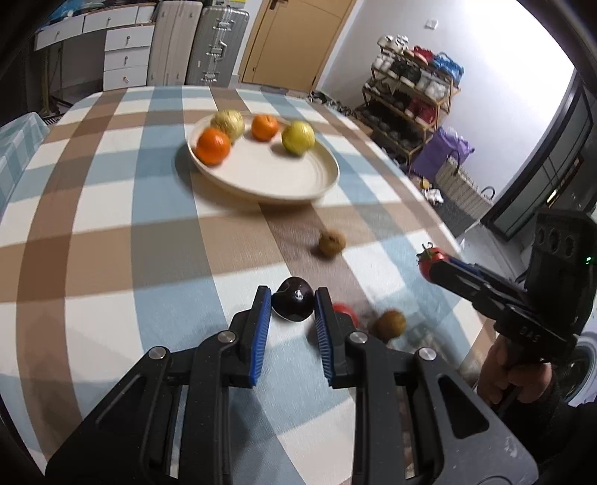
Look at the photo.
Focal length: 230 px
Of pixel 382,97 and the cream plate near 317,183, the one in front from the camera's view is the cream plate near 317,183.
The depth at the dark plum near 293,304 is 13.8 centimeters.
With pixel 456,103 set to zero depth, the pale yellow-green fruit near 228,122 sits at -119.1 centimeters.
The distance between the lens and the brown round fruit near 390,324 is 23.2 centimeters.
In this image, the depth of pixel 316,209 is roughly 35.5 centimeters.
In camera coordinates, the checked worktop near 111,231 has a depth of 20.6 centimeters.
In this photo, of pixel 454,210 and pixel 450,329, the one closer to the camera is pixel 450,329.
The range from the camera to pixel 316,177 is 39.8 centimeters.
